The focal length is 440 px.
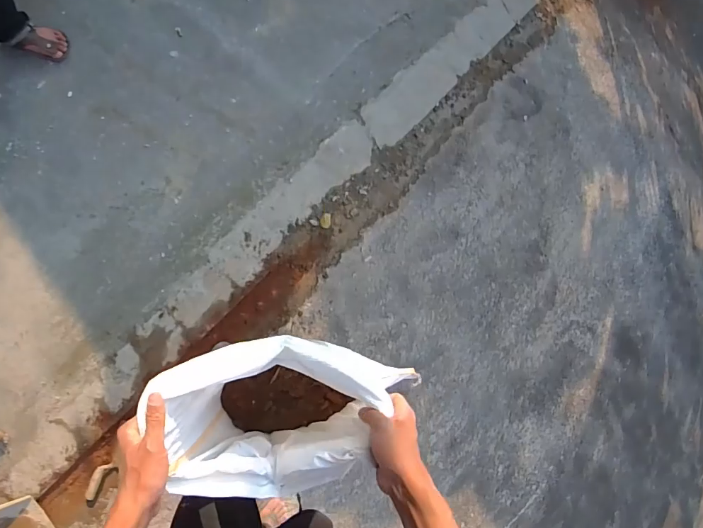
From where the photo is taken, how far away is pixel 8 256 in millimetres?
972

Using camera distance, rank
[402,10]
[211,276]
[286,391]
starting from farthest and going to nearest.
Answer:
[402,10] → [211,276] → [286,391]

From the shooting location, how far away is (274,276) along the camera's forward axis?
128.5cm

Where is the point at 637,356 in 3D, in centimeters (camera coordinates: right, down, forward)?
(146.5, 40.0, 179.4)

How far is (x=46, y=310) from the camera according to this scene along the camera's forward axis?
1.022 metres

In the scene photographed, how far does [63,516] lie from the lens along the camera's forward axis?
98.4 cm

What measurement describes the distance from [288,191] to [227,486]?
944mm

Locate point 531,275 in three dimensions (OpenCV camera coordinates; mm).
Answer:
(694, 32, 1567)

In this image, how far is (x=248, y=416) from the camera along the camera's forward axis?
781 mm

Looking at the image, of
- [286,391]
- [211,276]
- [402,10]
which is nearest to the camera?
[286,391]

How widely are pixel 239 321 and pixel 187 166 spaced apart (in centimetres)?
48.1

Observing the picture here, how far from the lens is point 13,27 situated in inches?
34.07

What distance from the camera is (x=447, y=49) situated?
1.497m

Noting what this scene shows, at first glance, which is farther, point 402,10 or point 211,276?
point 402,10

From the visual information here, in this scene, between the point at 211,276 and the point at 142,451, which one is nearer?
the point at 142,451

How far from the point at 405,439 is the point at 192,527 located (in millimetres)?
347

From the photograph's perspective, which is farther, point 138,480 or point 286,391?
point 286,391

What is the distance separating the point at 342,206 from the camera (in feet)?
4.422

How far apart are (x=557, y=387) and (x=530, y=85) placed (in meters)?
1.216

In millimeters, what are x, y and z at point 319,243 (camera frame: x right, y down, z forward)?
(-98, -61, 1337)

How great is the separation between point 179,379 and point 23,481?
1.138 metres

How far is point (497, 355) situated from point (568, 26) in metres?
1.618

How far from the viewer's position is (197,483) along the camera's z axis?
0.447 meters
